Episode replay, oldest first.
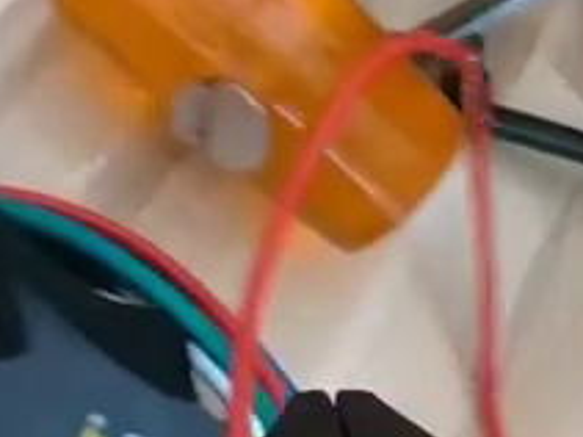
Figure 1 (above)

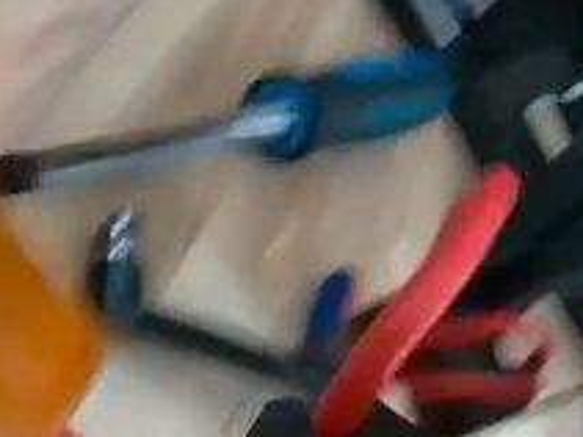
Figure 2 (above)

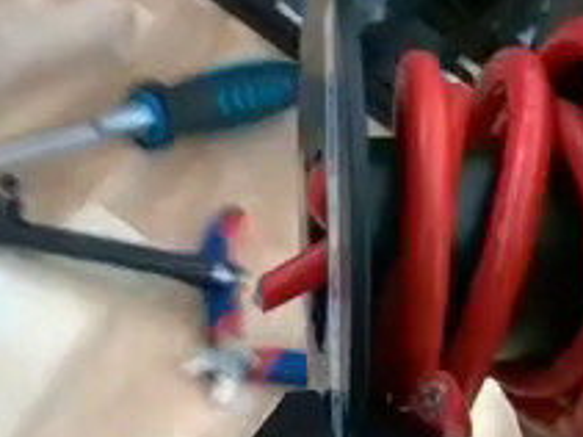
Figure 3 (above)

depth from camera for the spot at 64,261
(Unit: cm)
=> In camera coordinates, the spot at 64,261 has a depth of 35.3 cm.
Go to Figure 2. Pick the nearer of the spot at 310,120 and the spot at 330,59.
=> Of the spot at 330,59 and the spot at 310,120, the one nearer the lens is the spot at 310,120.
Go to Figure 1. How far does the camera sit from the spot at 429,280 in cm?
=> Looking through the camera, the spot at 429,280 is about 27.0 cm away.
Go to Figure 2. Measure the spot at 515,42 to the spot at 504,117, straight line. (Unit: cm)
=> The spot at 504,117 lies at a distance from the spot at 515,42 of about 3.9 cm.
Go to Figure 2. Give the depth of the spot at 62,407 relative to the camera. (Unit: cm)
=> The distance between the lens and the spot at 62,407 is 15.3 cm.
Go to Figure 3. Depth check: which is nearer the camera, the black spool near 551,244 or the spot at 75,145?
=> When the black spool near 551,244 and the spot at 75,145 are compared by distance to the camera, the closer is the black spool near 551,244.
